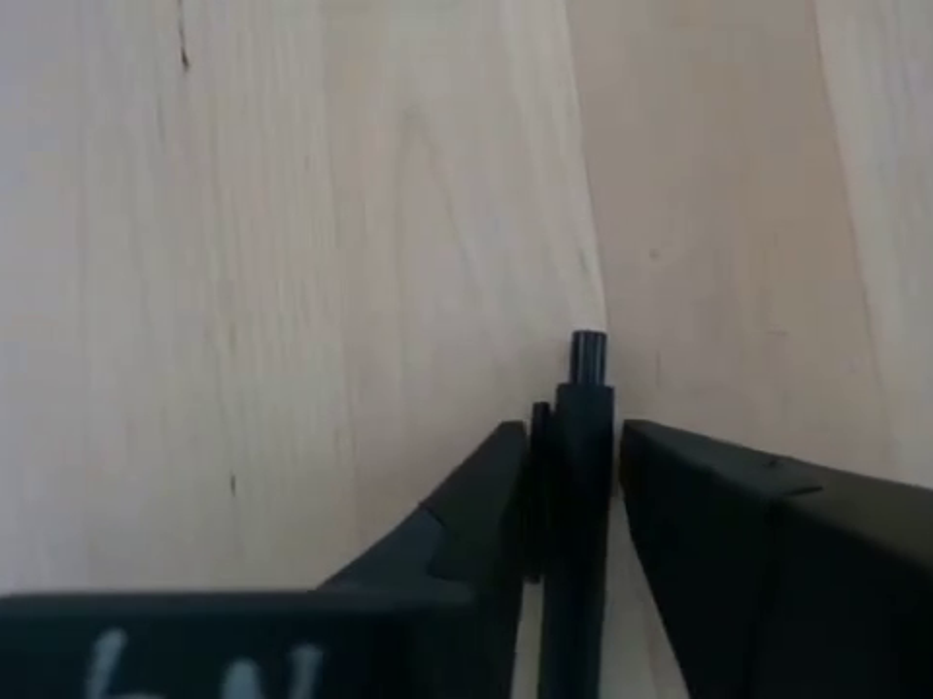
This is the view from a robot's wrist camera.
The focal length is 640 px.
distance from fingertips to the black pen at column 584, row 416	1.1 cm.
